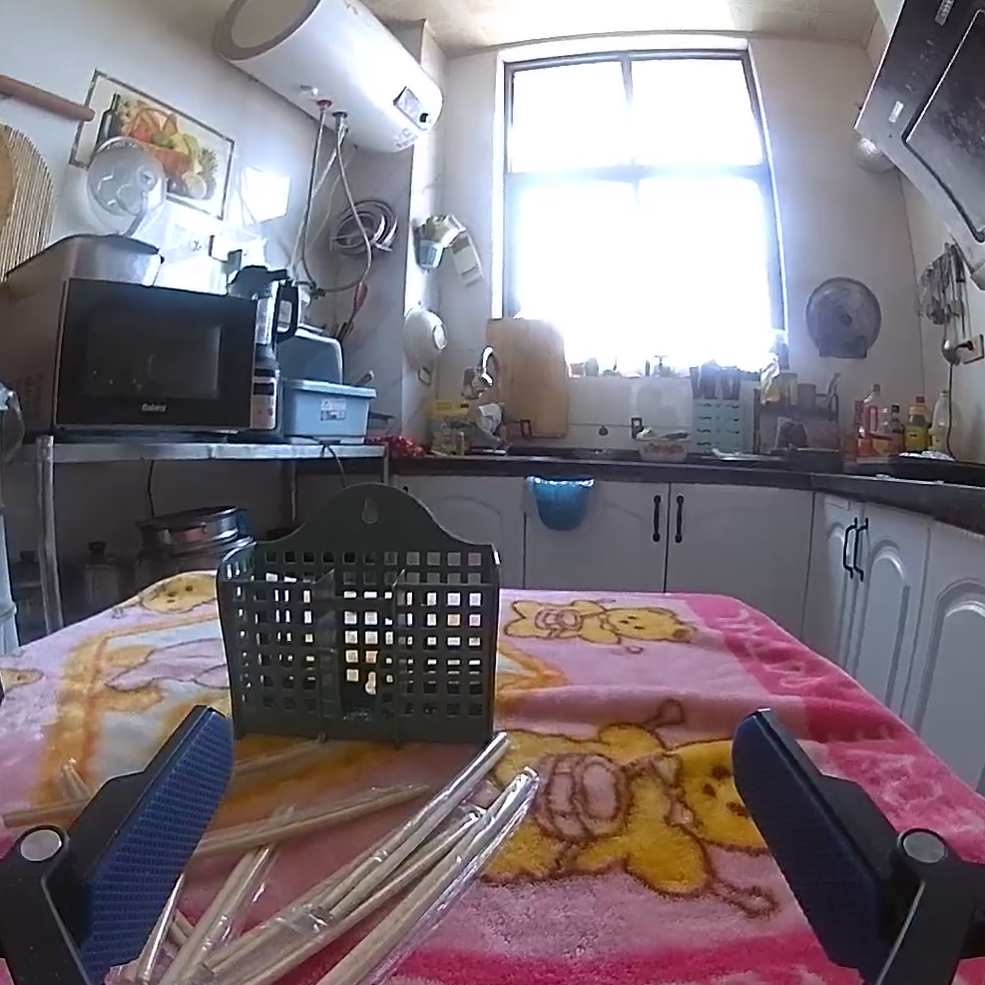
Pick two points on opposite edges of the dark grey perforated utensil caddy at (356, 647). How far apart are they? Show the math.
Real size ≈ 17.3 cm
Edge pixels: (354, 737), (361, 485)
Apparent size = √((361 - 354)² + (737 - 485)²) = 252 px
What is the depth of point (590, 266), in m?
2.24
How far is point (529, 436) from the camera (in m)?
2.25
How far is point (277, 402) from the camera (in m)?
1.35
